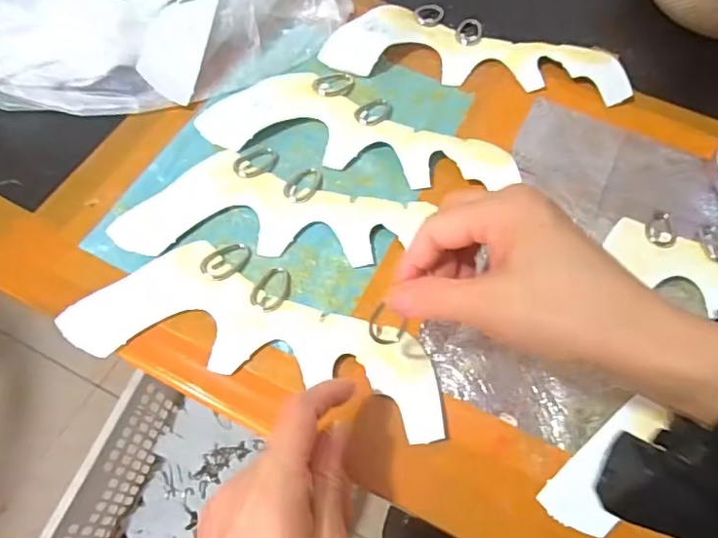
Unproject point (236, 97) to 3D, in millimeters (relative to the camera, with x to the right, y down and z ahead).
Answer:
(-89, -124, 426)

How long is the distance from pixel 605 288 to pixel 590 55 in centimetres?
27.8

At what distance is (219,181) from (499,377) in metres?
0.226

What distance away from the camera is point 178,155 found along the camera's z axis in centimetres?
40.8

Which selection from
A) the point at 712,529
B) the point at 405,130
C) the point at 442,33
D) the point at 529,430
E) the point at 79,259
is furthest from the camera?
the point at 442,33

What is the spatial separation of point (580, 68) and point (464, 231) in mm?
246

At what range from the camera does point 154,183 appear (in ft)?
1.307

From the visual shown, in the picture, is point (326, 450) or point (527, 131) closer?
point (326, 450)

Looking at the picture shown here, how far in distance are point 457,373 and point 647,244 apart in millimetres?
154

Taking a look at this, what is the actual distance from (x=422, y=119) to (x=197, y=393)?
0.248 metres

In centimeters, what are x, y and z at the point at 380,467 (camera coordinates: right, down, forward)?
(1.2, 11.0, 30.9)

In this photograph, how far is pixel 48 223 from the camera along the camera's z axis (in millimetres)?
381

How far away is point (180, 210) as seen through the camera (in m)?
0.384

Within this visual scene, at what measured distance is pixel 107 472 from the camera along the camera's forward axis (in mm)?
848

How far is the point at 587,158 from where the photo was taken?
1.331ft

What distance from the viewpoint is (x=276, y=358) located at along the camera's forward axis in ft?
1.108

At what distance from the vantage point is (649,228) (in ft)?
1.217

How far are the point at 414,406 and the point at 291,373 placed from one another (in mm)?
75

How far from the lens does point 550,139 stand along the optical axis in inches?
16.28

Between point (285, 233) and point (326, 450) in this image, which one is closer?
point (326, 450)

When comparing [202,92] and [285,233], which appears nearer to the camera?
[285,233]

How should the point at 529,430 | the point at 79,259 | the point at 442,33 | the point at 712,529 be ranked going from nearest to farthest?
the point at 712,529 → the point at 529,430 → the point at 79,259 → the point at 442,33

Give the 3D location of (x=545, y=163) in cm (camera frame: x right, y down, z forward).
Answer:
(13.3, -7.5, 40.3)
